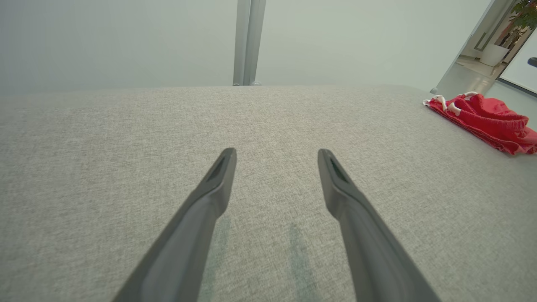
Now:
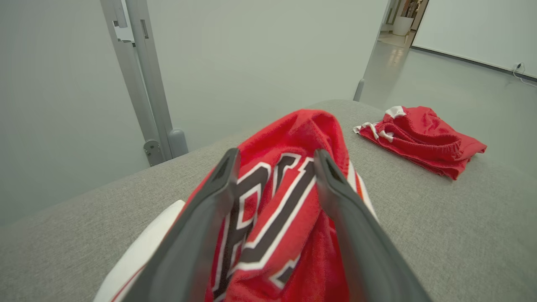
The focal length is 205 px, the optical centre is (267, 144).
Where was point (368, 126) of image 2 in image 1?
[439, 98]
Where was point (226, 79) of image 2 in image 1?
[309, 48]
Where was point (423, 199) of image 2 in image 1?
[478, 155]
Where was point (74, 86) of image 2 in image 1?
[201, 20]
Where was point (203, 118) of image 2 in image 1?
[279, 79]
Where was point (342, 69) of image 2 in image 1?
[417, 71]
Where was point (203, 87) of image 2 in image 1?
[289, 50]
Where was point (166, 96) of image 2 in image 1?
[258, 49]
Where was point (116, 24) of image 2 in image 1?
out of view
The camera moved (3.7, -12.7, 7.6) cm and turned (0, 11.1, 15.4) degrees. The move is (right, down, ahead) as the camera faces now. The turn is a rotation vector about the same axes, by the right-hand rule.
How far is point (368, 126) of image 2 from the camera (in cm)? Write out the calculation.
Same point in image 1: (439, 98)
Lens distortion: small
Corrected for the turn = (439, 98) rotated by (0, -11.1, -15.4) degrees = (365, 70)
Disparity in y = 70 - 126 = -56 px
Pixels from centre = 70 - 144 = -74 px
Depth = (focal length · move down - pixels from centre · move ahead) / disparity = (205 · (-12.7) - (-74) · 7.6) / (-56) = (-2603.5 - (-562.4)) / (-56) = -2041.1 / (-56) = 36.4 cm
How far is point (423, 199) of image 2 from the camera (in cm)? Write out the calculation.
Same point in image 1: (478, 155)
Lens distortion: too large to triangulate
Estimated depth ≈ 25.4 cm
